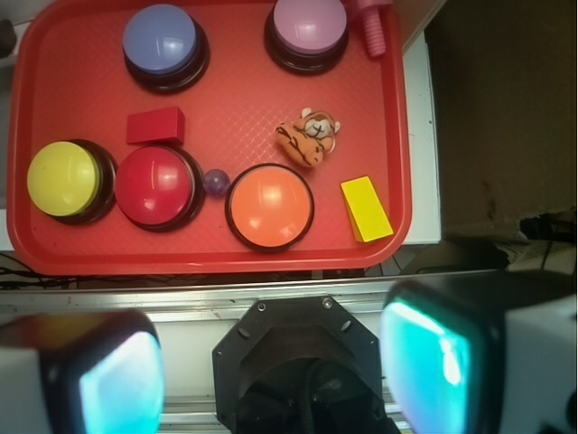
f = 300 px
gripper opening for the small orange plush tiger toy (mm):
53
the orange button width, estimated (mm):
81
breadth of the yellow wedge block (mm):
34
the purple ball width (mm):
25
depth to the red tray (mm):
297
